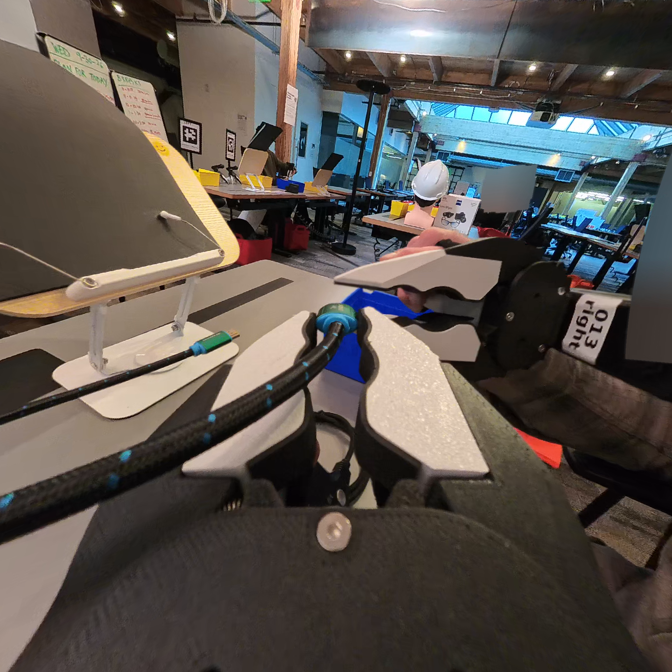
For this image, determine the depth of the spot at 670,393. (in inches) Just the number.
5
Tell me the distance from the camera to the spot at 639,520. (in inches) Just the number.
45
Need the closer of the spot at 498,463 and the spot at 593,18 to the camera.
spot at 498,463
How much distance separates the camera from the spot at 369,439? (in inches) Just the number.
3
